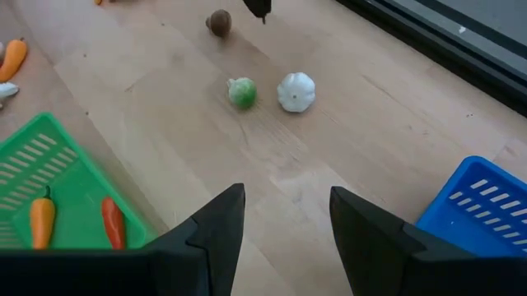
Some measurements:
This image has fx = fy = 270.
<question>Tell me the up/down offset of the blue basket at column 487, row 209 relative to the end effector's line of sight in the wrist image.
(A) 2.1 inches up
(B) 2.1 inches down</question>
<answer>B</answer>
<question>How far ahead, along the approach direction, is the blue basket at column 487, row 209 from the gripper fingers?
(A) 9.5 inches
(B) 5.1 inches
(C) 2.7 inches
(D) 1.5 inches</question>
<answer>C</answer>
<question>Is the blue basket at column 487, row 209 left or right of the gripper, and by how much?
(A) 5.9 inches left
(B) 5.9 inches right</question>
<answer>B</answer>
